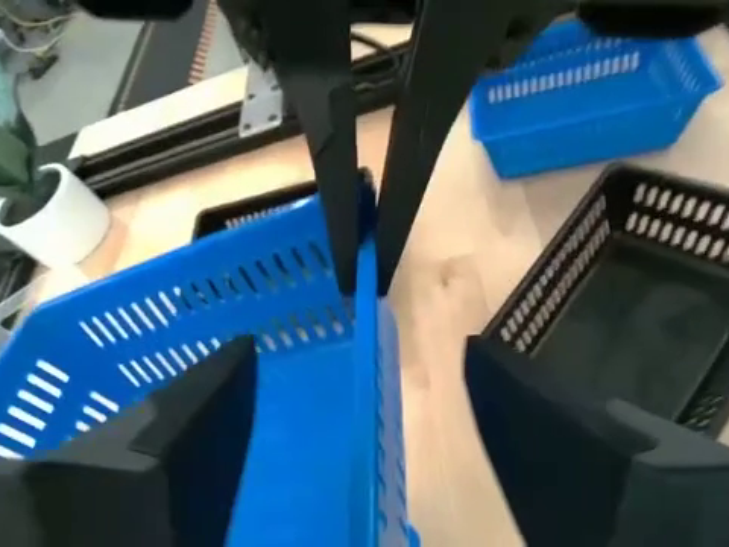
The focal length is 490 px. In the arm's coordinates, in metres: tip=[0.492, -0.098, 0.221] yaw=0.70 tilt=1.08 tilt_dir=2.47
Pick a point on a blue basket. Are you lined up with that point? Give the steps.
Blue basket: pixel (599, 122)
Spot straight below the gripper: (372, 380)
Offset right in the picture ≈ 0.140 m
Offset up in the picture ≈ 0.247 m
Picture right, in the arm's axes = (cos(yaw), sin(yaw)) = (cos(0.70), sin(0.70)) = (0.765, 0.644)
Picture up, in the arm's axes = (-sin(yaw), cos(yaw)) = (-0.644, 0.765)
Move = offset right × picture right + offset up × picture up = 0.140 × (0.765, 0.644) + 0.247 × (-0.644, 0.765) = (-0.052, 0.279) m
Goal = tip + move = (0.492, -0.098) + (-0.052, 0.279) = (0.440, 0.181) m
Distance to move = √((-0.052)² + 0.279²) = 0.284 m
Lined up (within 0.02 m)? 0.284 ≥ 0.02, so no
